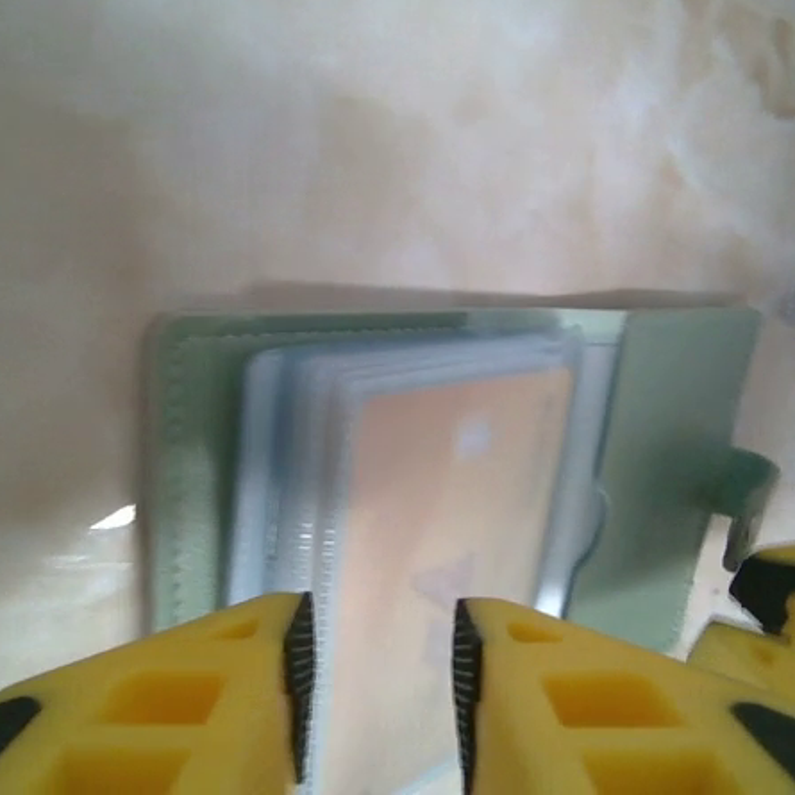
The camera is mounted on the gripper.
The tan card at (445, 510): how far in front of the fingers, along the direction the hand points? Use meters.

about 0.037 meters

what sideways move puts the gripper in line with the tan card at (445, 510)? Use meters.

0.011 meters to the right

